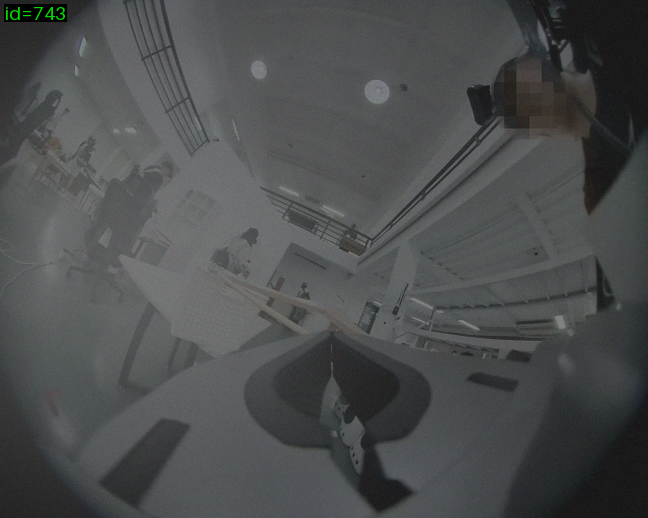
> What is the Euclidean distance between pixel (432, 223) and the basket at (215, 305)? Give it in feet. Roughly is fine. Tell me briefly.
The direct distance between pixel (432, 223) and the basket at (215, 305) works out to 7 feet.
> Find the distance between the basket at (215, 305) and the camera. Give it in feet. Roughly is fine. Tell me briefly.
The range from the camera to the basket at (215, 305) is 1 foot.
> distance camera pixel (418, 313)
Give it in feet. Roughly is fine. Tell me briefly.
In camera coordinates, pixel (418, 313) has a depth of 14 feet.
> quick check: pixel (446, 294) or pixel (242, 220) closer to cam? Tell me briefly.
Checking pixel (446, 294) against pixel (242, 220), the one with less depth is pixel (446, 294).
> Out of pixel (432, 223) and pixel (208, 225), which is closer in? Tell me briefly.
Checking pixel (432, 223) against pixel (208, 225), the one with less depth is pixel (432, 223).
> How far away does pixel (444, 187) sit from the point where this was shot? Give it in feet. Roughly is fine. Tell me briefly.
The camera is separated from pixel (444, 187) by 5 feet.
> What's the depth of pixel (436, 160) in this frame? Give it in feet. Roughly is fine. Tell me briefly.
Pixel (436, 160) sits 9 feet from the camera.
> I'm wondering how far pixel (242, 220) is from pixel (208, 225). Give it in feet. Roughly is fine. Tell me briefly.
distance from pixel (208, 225) to pixel (242, 220) is roughly 2 feet
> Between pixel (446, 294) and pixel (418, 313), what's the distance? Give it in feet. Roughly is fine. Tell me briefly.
The 3D distance between pixel (446, 294) and pixel (418, 313) comes to 13 feet.
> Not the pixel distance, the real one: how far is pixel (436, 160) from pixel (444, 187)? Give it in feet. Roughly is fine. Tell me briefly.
The distance separating pixel (436, 160) and pixel (444, 187) is roughly 8 feet.
